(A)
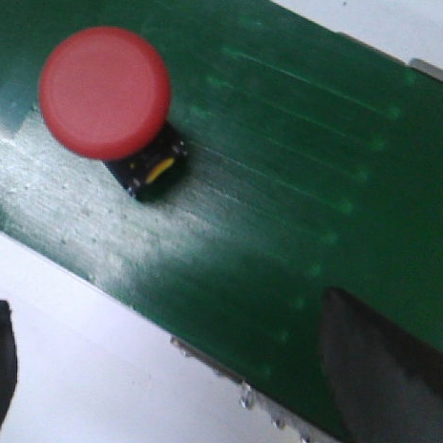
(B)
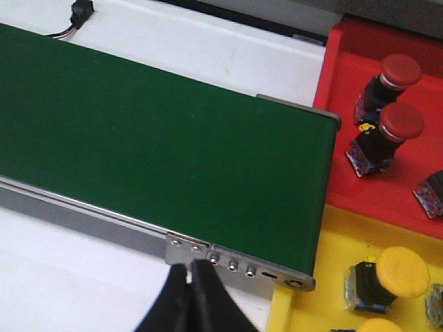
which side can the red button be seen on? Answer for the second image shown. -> right
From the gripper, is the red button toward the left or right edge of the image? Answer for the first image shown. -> left
